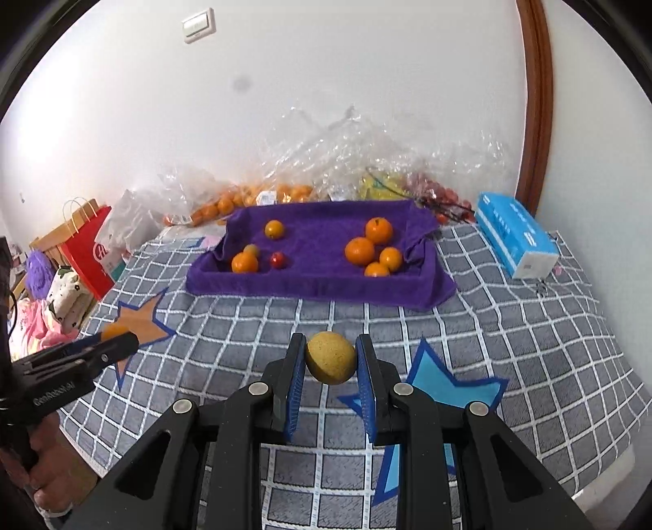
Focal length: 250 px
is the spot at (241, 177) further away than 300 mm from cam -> yep
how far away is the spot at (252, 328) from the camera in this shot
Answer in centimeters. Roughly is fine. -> 30
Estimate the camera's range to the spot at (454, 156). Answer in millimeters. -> 492
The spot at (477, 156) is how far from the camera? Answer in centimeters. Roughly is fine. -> 42
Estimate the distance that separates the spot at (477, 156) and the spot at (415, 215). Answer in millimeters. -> 228
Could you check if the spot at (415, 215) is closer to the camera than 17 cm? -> nope
